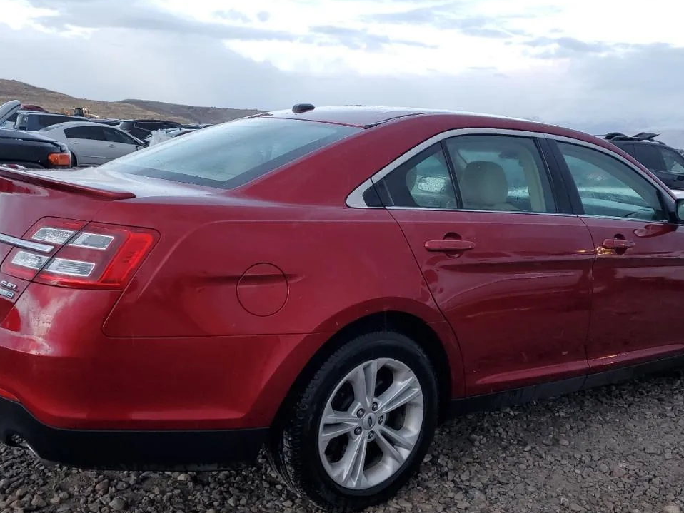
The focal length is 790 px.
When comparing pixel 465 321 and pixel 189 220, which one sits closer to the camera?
pixel 189 220

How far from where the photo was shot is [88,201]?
2569mm

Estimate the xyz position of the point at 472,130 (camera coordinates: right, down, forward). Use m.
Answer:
(0.58, -0.56, 3.51)

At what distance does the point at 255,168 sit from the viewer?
3030 millimetres

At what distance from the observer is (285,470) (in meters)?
2.85

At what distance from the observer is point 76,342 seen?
2424mm

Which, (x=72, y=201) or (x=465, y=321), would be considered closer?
(x=72, y=201)

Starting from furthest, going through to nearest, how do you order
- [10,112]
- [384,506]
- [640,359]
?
1. [10,112]
2. [640,359]
3. [384,506]

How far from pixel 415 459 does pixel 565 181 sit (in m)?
1.56

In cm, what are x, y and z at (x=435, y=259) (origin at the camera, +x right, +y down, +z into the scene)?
(37, 1, 309)

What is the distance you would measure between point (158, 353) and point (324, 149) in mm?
1050

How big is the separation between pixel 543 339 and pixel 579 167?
95 centimetres

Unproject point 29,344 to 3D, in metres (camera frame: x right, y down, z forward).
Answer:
(-0.97, 0.28, 2.48)

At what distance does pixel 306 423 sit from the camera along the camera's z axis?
2.75m

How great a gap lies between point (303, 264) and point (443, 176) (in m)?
0.90

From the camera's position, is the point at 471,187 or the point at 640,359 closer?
the point at 471,187

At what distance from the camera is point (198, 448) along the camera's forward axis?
263cm

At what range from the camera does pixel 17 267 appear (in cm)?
261

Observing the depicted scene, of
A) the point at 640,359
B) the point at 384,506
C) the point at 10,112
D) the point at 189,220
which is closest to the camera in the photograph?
the point at 189,220

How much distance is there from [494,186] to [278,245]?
1227mm

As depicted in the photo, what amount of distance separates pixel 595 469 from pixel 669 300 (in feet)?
3.79

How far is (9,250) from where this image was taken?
2677 millimetres

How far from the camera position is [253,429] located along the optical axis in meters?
2.69
